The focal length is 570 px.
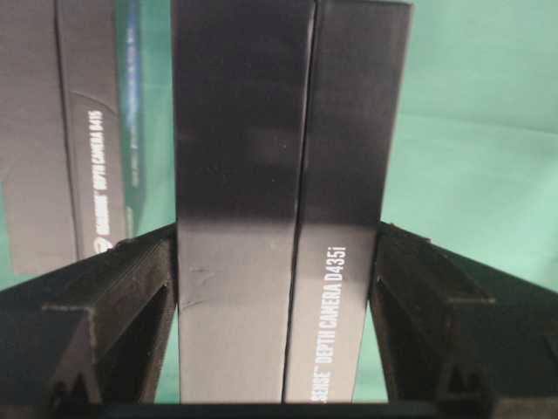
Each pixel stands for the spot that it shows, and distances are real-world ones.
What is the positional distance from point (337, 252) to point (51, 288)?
0.065 metres

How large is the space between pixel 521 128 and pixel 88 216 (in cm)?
26.9

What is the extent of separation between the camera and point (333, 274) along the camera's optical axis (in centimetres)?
13.8

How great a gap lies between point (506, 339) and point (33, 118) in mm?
222

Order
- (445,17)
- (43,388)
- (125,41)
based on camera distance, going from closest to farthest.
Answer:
(43,388) < (125,41) < (445,17)

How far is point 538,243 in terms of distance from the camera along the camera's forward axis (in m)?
0.397

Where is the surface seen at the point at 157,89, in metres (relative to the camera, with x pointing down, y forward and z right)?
(-0.075, 0.334, -0.070)

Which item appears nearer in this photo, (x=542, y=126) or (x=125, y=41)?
(x=125, y=41)

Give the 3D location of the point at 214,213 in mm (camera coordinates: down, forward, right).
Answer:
(-1, 131, -14)

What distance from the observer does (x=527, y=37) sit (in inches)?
13.39

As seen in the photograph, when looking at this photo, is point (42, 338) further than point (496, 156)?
No

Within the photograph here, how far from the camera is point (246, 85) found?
11.8 centimetres

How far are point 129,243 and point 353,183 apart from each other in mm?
53

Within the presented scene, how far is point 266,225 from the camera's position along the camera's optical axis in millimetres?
132

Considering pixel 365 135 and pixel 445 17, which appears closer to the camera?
pixel 365 135

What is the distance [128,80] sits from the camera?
27.3cm

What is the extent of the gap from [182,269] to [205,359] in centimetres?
2.8

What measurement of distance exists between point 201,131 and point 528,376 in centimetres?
7.9

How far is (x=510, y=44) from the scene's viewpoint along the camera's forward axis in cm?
34.1

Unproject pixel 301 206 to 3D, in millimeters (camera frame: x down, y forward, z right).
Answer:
(-2, 130, 6)

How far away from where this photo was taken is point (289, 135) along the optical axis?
123 mm

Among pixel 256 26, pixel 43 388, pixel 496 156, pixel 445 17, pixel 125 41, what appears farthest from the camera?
pixel 496 156

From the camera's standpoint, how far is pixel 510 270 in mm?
405
